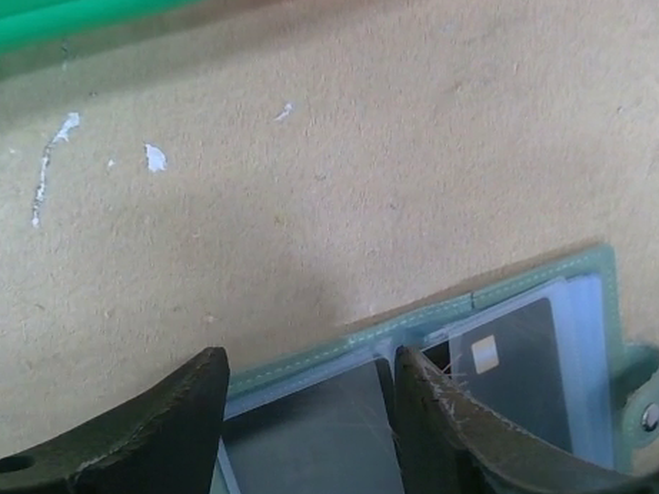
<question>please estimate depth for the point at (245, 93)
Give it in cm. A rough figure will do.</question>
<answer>15 cm</answer>
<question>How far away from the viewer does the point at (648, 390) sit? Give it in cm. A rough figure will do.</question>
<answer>20 cm</answer>
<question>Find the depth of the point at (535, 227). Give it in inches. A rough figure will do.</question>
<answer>7 in</answer>
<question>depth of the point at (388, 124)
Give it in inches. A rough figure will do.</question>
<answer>6 in</answer>
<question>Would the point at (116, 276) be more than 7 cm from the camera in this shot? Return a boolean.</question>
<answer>true</answer>
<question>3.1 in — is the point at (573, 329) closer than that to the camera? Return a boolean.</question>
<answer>false</answer>
